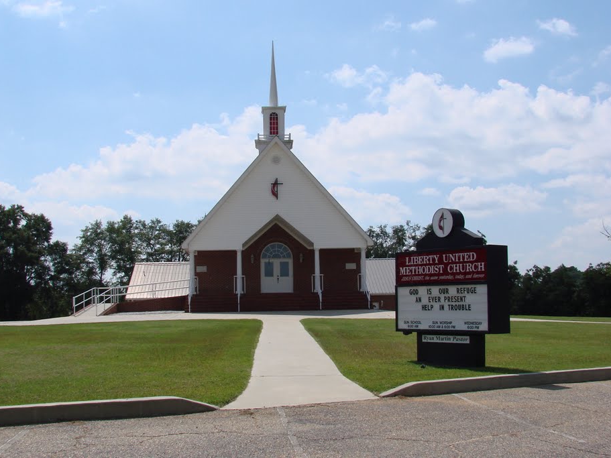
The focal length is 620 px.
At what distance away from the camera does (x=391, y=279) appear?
47227mm

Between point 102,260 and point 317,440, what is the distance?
76.9 m

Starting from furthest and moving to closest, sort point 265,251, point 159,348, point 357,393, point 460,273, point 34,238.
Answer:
point 34,238 → point 265,251 → point 159,348 → point 460,273 → point 357,393

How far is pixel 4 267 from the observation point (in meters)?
64.0

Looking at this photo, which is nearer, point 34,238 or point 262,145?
point 262,145

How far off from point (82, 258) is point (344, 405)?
7153 centimetres

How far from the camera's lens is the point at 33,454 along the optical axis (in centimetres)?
622

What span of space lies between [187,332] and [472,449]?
13308 millimetres

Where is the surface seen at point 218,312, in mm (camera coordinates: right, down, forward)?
(-4376, 4204, 31156)

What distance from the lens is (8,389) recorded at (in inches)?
351

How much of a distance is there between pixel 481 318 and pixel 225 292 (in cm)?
2314

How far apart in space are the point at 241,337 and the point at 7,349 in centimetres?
586

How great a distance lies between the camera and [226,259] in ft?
110

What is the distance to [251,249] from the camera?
32701 millimetres

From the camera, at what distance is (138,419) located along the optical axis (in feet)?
25.1

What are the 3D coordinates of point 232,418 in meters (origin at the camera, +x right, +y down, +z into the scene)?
(-0.91, 2.36, 7.70)

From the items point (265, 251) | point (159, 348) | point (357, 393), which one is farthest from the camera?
point (265, 251)

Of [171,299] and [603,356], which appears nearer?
[603,356]

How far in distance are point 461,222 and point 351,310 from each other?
19.4 m

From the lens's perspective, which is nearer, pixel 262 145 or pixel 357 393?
pixel 357 393

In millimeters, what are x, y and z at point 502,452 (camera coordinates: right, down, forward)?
(1986, 2259, 6289)

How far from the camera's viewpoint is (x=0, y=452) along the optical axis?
6258 mm

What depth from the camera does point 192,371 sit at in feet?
35.1
